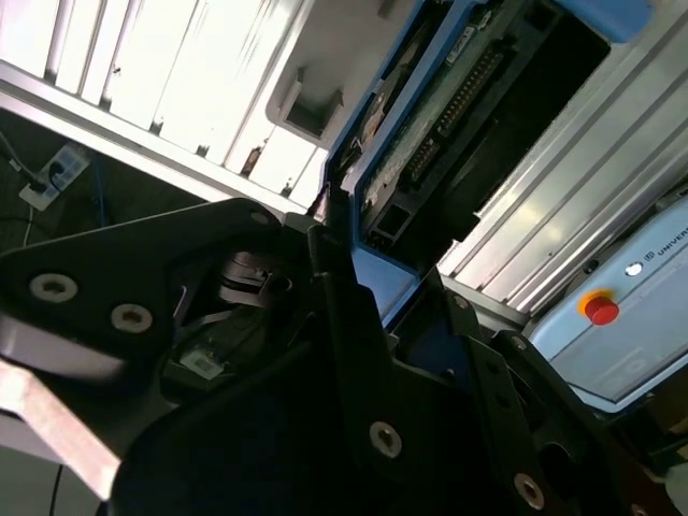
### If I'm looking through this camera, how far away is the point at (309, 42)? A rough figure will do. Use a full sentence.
Along the camera's viewing axis, the point at (309, 42) is 32 centimeters out.

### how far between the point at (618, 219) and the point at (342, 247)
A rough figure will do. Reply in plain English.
Straight-line distance, the point at (618, 219) to the point at (342, 247): 43 centimeters.

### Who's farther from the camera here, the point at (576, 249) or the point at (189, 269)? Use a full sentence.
Out of the point at (576, 249) and the point at (189, 269), the one further from the camera is the point at (576, 249).

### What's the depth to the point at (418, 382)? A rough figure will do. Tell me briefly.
The point at (418, 382) sits 9 centimeters from the camera.

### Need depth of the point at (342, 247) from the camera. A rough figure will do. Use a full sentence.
In this image, the depth of the point at (342, 247) is roughly 12 centimeters.

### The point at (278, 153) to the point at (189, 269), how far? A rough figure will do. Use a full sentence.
The real-world distance between the point at (278, 153) and the point at (189, 269) is approximately 29 centimeters.

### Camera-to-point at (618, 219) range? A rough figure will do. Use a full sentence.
Relative to the camera, the point at (618, 219) sits at a depth of 43 centimeters.

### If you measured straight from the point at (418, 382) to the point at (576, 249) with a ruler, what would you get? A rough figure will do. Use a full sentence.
The distance from the point at (418, 382) to the point at (576, 249) is 43 centimeters.

